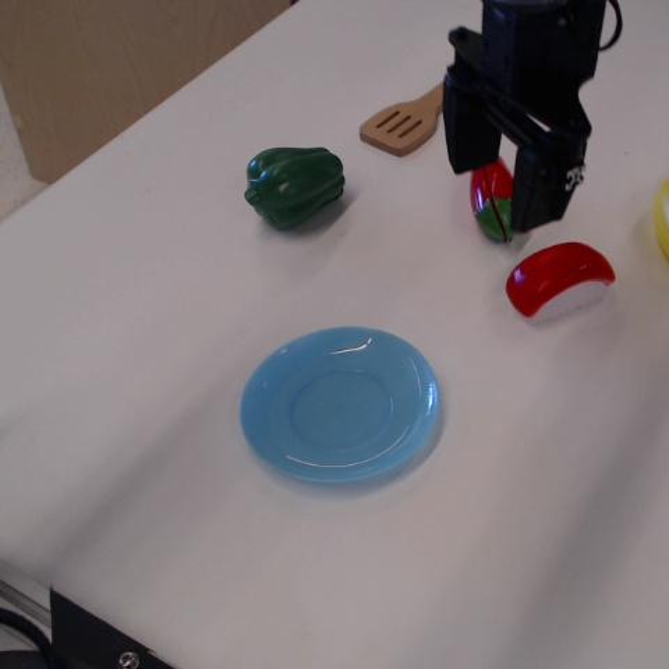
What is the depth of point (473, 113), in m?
0.418
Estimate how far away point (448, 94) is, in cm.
41.2
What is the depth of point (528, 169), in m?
0.370
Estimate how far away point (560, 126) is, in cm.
35.4
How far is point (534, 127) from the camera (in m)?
0.385
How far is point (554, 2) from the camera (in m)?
0.338
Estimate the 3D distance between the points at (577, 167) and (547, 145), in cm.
1.7
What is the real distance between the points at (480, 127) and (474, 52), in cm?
4.2
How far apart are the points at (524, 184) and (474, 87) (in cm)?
6.4
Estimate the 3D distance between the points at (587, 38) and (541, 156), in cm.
5.6
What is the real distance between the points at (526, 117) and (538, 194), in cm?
4.0
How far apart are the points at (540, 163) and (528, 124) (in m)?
0.031
